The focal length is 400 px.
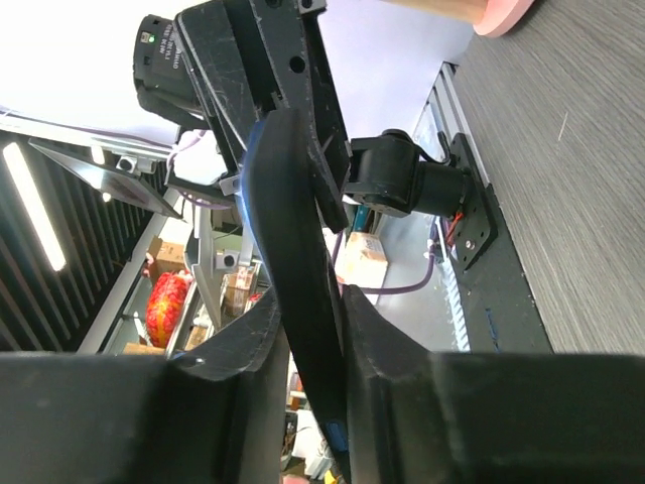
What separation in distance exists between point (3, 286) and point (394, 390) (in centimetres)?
335.3

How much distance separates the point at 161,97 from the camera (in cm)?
27.4

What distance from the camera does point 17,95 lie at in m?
0.741

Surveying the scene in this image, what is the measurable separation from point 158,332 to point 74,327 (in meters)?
0.780

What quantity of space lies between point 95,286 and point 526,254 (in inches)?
154.31

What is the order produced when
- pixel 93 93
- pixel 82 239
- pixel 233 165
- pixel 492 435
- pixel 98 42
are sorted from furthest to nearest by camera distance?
pixel 82 239 > pixel 93 93 > pixel 98 42 > pixel 233 165 > pixel 492 435

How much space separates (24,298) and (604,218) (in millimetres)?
3418

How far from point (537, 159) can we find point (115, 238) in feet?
12.939

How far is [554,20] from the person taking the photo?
14.60 inches

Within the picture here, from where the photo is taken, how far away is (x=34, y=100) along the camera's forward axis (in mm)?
745

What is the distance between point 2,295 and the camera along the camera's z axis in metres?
2.602

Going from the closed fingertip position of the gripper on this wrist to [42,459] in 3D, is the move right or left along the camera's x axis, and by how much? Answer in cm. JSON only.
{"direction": "left", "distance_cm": 1.8}

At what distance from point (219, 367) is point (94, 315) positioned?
4.115 m

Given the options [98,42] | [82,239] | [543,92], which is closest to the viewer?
[543,92]

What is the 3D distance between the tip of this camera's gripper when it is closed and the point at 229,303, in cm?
369.9

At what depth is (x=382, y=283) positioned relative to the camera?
2.539ft

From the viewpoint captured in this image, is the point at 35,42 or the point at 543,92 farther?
the point at 35,42

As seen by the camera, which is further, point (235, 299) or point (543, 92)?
point (235, 299)

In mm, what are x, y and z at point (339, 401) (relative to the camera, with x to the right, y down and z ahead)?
(4, 44, 108)

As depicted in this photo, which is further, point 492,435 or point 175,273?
point 175,273

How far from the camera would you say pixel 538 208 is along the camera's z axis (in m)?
0.340

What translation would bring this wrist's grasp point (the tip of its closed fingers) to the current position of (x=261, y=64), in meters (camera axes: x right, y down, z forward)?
(-0.026, -0.100, 0.033)

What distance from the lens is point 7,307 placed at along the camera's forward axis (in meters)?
2.664

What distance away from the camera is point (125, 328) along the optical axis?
11.863 ft

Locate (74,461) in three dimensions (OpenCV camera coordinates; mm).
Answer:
(-18, 16, 29)

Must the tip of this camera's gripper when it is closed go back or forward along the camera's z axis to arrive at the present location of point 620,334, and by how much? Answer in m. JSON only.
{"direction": "forward", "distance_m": 0.088}

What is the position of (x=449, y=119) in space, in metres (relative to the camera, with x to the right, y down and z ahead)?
(0.191, -0.185, 0.595)
